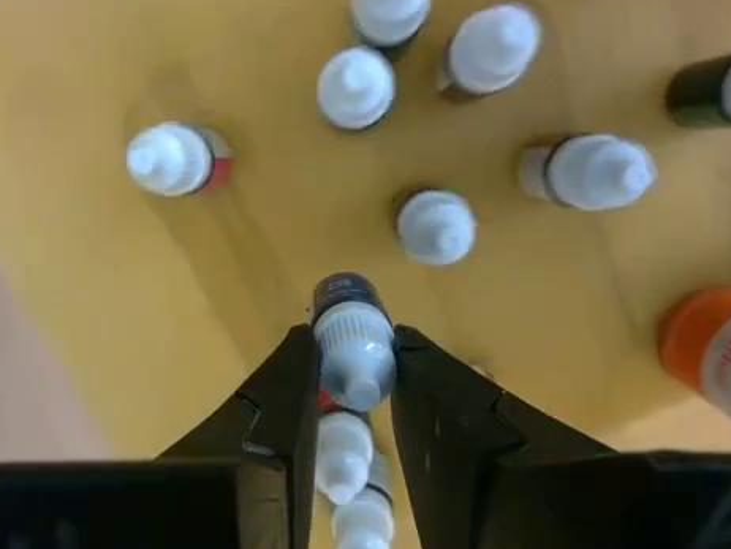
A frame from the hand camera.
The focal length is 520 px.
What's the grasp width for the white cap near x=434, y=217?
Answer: 0.020 m wide.
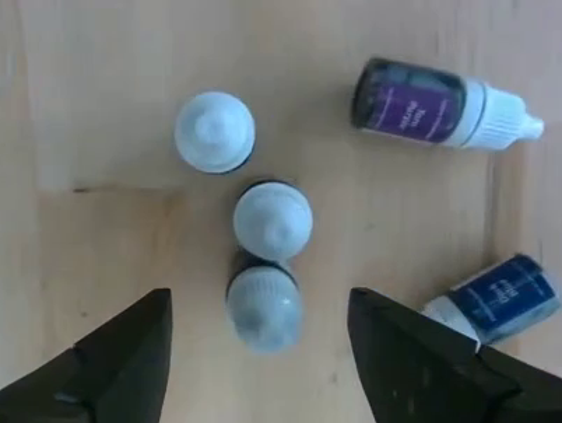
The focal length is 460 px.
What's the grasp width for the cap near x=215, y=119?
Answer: 0.016 m wide.
